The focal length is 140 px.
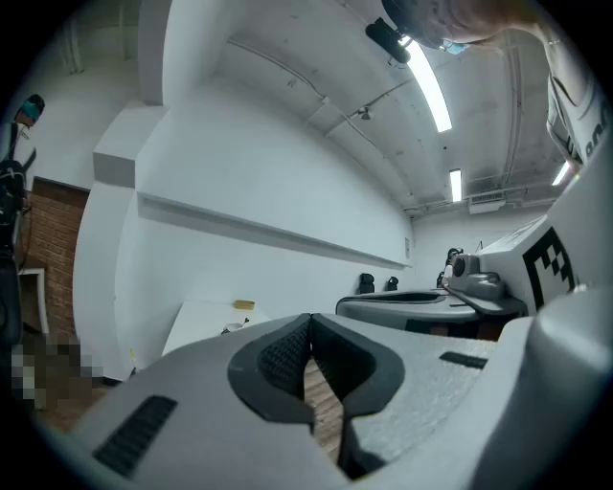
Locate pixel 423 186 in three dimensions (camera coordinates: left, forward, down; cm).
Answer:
(-270.9, 271.1, -134.7)

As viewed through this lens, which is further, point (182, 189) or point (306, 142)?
point (306, 142)

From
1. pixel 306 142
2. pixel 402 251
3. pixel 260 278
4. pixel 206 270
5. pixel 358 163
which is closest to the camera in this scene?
pixel 206 270

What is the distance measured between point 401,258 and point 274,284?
10.064 feet

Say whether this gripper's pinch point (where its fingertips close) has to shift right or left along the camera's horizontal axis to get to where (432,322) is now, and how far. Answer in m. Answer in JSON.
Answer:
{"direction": "right", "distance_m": 0.064}

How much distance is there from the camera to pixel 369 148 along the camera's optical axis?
79.48 inches

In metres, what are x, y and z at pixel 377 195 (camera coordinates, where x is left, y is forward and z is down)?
(-1.380, 2.607, -0.946)

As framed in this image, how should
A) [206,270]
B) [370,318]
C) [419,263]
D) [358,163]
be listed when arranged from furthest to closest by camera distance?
[419,263], [358,163], [206,270], [370,318]

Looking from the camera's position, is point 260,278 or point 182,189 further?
point 260,278

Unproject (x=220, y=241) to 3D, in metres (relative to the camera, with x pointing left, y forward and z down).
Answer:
(0.735, 1.117, -0.017)

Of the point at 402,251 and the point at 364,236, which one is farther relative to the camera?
the point at 402,251

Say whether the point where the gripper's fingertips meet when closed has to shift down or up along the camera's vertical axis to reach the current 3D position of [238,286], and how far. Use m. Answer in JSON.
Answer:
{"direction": "down", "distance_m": 0.324}

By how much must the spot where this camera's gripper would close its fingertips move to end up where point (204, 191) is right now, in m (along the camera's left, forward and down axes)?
(0.792, 0.820, -0.448)

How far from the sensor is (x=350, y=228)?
1.928 m

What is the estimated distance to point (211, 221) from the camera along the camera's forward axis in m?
1.079

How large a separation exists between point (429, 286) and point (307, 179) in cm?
417.2

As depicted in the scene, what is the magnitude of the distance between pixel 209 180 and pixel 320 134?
169.4cm

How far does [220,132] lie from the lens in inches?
39.64

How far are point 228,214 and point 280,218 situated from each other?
456 mm

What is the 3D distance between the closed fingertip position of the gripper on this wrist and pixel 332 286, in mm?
1827

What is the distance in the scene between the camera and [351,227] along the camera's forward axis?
1964mm

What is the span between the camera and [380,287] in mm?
2601

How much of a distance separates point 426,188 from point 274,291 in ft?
12.716

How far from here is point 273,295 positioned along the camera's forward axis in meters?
1.349

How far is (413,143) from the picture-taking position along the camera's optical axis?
1825 millimetres

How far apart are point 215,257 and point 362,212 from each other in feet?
6.731

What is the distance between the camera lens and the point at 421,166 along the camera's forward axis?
2.214 m
